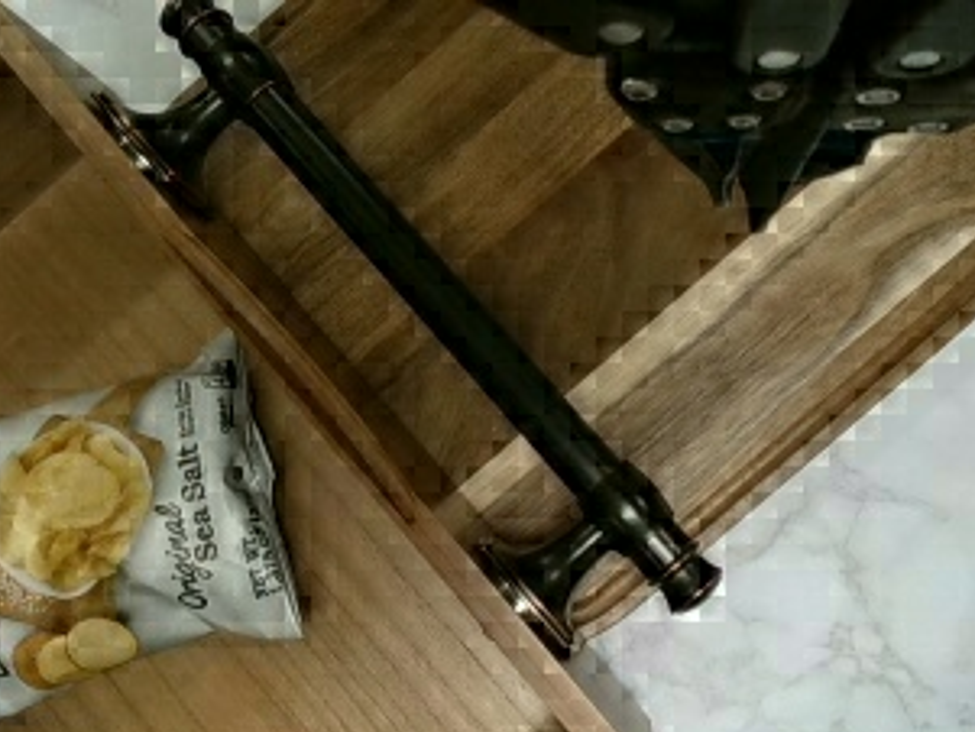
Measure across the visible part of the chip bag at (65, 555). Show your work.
Actual size: about 10.9 cm
Endpoints: (20, 415), (102, 671)
Size in the image = sqrt((102 - 20)^2 + (671 - 415)^2) = 269 px
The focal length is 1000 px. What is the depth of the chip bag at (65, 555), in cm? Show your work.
Distance from the camera = focal length * actual size / size in the image = 1000 * 10.9 / 269 = 40.5 cm
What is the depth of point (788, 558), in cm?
44.4
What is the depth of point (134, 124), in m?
0.40
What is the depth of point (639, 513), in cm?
36.8
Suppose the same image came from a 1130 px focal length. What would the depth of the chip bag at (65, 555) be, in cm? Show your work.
Distance from the camera = focal length * actual size / size in the image = 1130 * 10.9 / 269 = 45.8 cm
